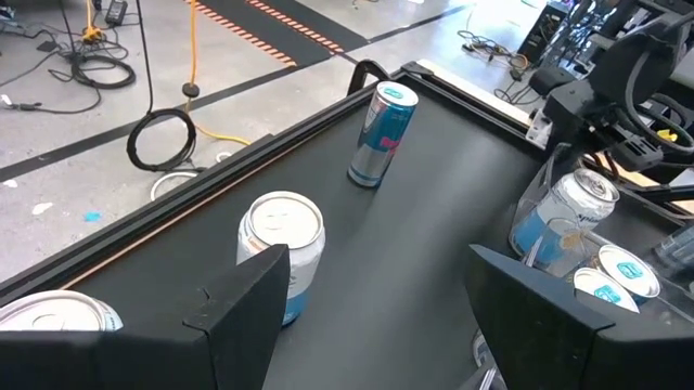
Which object lies further away from the lens, the blue-tabbed can at 394,101 or the silver can at 283,218?
Options: the blue-tabbed can | the silver can
the blue-tabbed can
Am I right that the blue-tabbed can at 394,101 is wider than 0.021 metres?
Options: Yes | No
Yes
The blue-tabbed can at 394,101 — how long is it?
Options: 0.144 metres | 0.070 metres | 0.034 metres
0.144 metres
